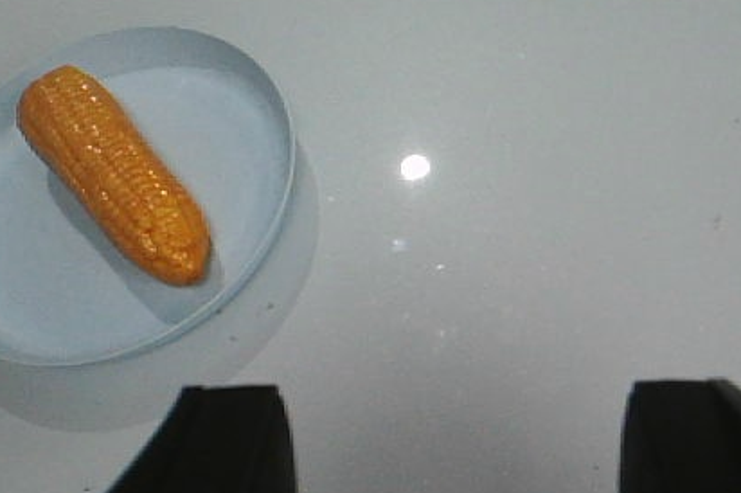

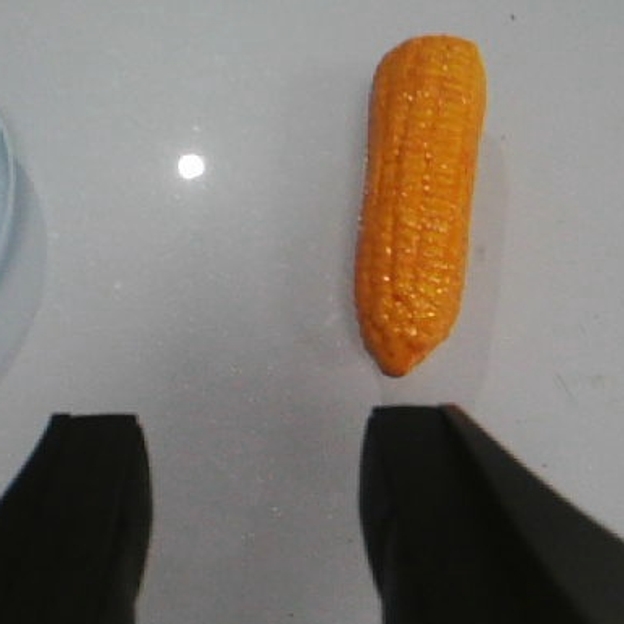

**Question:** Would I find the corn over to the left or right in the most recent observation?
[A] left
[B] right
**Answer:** B

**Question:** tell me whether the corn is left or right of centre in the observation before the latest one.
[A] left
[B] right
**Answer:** A

